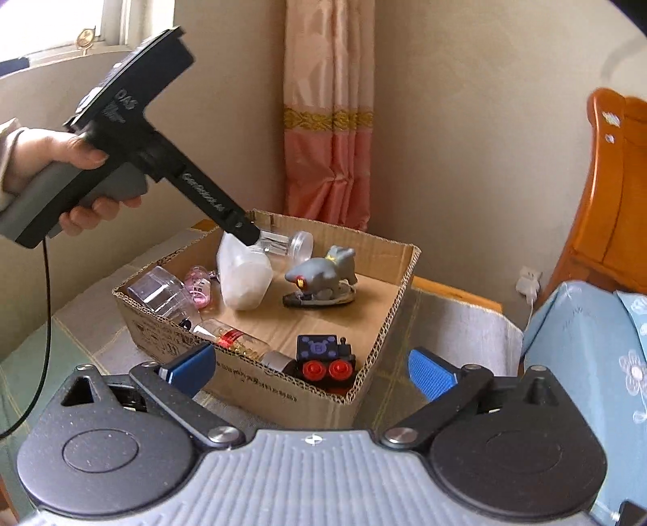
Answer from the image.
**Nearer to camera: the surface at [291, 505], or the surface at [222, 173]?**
The surface at [291, 505]

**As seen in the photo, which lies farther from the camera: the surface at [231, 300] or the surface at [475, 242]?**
The surface at [475, 242]

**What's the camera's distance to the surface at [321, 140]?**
About 70.1 centimeters

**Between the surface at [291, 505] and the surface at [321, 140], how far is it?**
About 76.5 centimeters

